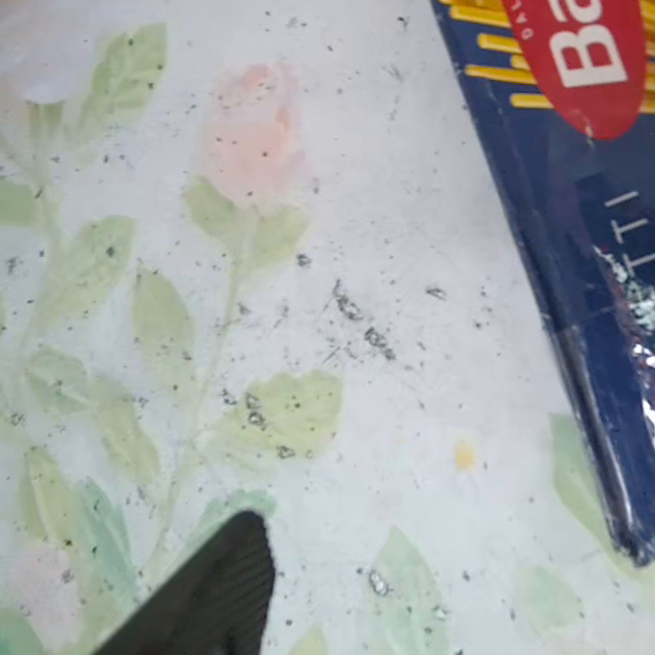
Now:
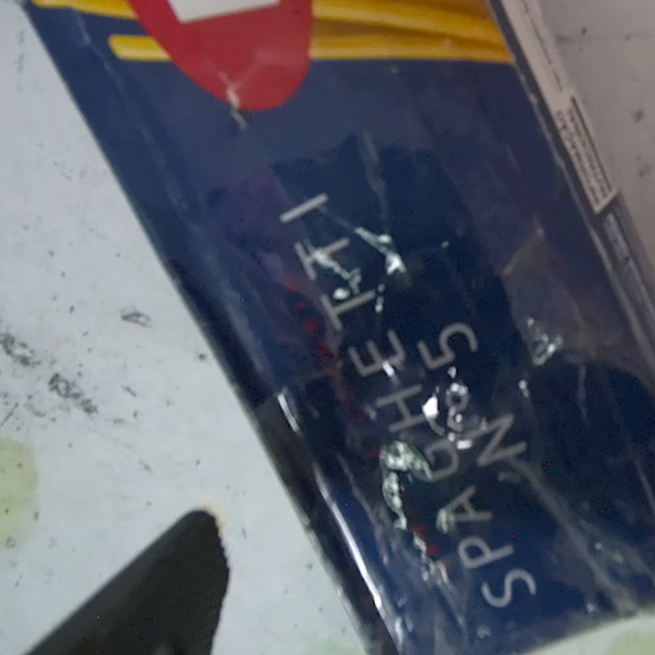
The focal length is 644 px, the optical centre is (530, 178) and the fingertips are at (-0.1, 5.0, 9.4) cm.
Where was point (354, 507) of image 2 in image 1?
[619, 404]
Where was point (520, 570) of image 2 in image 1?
out of view
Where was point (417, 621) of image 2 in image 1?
[648, 500]
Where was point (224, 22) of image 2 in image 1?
[591, 89]
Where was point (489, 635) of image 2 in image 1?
out of view
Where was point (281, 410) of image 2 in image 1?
[575, 335]
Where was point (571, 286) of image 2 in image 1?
out of view
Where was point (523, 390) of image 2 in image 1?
out of view
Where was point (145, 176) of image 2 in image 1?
[513, 177]
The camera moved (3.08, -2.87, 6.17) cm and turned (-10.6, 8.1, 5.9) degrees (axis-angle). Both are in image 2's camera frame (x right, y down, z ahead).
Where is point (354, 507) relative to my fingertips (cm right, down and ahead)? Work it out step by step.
Match in image 1: (619, 404)
Lens distortion: small
Without the rotation = (619, 404) rotated by (10.6, -8.1, -5.9) degrees = (541, 270)
Shift in y = 270 - 507 = -237 px
Pixels from centre = 270 - 178 = 92 px
Depth = (focal length · move down - pixels from centre · move ahead) / shift = (644 · (-2.87) - 92 · 6.17) / (-237) = (-1848.28 - 567.64) / (-237) = -2415.92 / (-237) = 10.2 cm
Right of the camera ≈ -2.8 cm
Down from the camera ≈ 4.9 cm
From the fingertips = (right, down, depth) - fingertips = (-2.8, 4.9, 10.2) - (-0.1, 5.0, 9.4) = (-2.7, -0.1, 0.8) cm
Would the fingertips close on that exact spot? maybe
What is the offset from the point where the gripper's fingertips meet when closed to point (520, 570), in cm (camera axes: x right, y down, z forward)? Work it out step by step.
Match in image 1: out of view, so can't triangulate
Depth by eye ≈ 10.0 cm
Right of the camera ≈ -0.1 cm
Down from the camera ≈ 5.7 cm
From the fingertips = (right, down, depth) - fingertips = (-0.1, 5.7, 10.0) - (-0.1, 5.0, 9.4) = (0.0, 0.7, 0.6) cm
Would the fingertips close on that exact spot? yes
